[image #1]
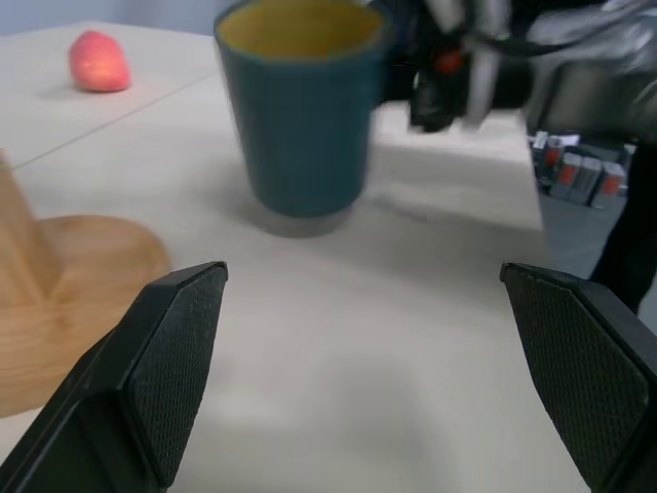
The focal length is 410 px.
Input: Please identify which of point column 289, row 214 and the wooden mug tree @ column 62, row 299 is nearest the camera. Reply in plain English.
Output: That would be the wooden mug tree @ column 62, row 299.
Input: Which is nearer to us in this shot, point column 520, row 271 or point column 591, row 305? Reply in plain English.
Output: Point column 591, row 305 is nearer.
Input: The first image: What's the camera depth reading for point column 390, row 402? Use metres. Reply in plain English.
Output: Looks like 0.168 metres.
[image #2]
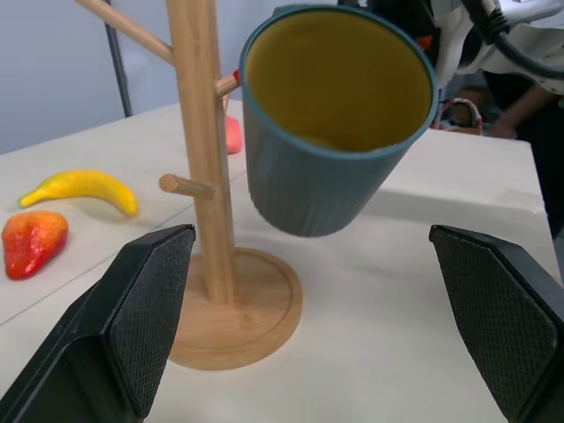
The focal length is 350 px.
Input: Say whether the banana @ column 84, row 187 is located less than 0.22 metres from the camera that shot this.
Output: No
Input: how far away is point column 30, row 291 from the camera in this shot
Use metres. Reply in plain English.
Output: 0.297 metres, roughly.
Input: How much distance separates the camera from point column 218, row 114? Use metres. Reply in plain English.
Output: Point column 218, row 114 sits about 0.199 metres away.
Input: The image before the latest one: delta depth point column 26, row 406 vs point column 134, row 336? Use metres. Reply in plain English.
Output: It's 0.098 metres farther away.
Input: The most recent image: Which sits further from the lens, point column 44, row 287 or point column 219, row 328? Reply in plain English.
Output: Looks like point column 44, row 287.
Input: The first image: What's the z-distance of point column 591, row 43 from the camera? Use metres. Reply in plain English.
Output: The camera is 0.213 metres from point column 591, row 43.
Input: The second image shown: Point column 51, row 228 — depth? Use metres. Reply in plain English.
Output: Roughly 0.325 metres from the viewpoint.
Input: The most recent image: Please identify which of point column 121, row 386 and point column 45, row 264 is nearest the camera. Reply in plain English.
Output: Point column 121, row 386 is in front.
